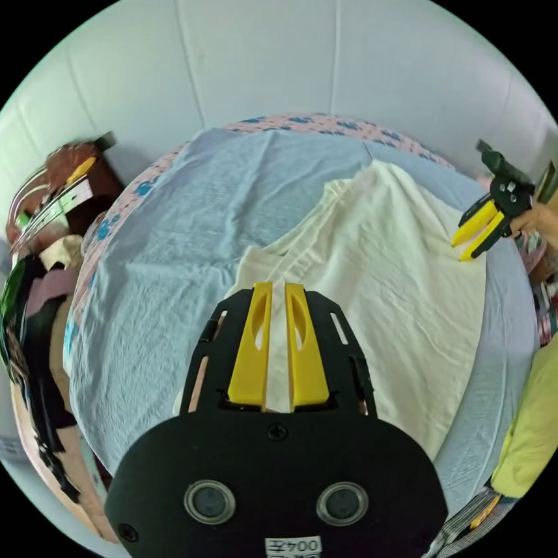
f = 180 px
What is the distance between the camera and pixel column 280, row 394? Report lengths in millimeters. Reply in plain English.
Approximately 233 millimetres.
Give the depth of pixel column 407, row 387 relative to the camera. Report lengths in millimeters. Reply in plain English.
The camera is 229 millimetres from pixel column 407, row 387.
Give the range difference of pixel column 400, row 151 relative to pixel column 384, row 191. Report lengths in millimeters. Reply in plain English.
I'd say 165 millimetres.
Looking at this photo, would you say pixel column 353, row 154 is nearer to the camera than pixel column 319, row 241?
No.
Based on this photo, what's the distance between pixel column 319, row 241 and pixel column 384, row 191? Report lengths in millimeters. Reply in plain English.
Somewhere around 267 millimetres.
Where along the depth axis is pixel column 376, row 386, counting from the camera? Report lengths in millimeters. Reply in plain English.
That's 235 millimetres.
